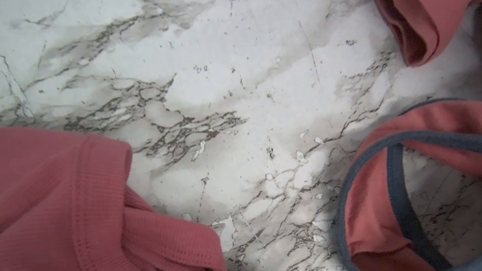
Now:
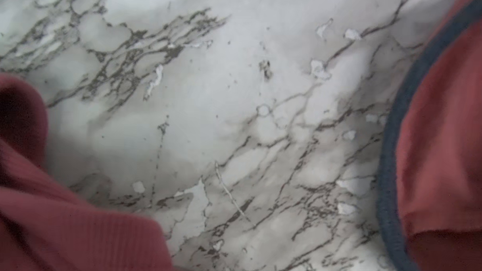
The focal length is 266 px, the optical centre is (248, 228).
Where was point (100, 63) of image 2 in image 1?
[161, 133]
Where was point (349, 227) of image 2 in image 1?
[319, 249]
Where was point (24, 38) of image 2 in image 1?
[101, 108]
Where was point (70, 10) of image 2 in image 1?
[138, 95]
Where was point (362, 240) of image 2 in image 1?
[327, 257]
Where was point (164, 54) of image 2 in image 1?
[205, 134]
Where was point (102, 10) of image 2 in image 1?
[162, 100]
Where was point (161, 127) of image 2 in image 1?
[203, 180]
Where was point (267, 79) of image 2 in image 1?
[271, 159]
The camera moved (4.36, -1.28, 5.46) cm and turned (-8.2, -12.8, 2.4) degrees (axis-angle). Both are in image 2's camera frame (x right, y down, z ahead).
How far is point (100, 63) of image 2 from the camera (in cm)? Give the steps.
In image 1: (161, 133)
Lens distortion: small, but non-square pixels can throw off triangulation
Estimated depth: about 11.6 cm
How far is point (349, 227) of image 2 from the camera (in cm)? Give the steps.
In image 1: (319, 249)
Lens distortion: small
Without the rotation = (319, 249) rotated by (8.2, 12.8, -2.4) degrees = (388, 206)
Disparity in x = 388 - 349 = 39 px
Pixels from centre = 388 - 248 = 140 px
Depth = (focal length * move right - pixels from centre * move ahead) / disparity = (266 * 4.36 - 140 * 5.46) / 39 = (1159.76 - 764.4) / 39 = 395.36 / 39 = 10.1 cm
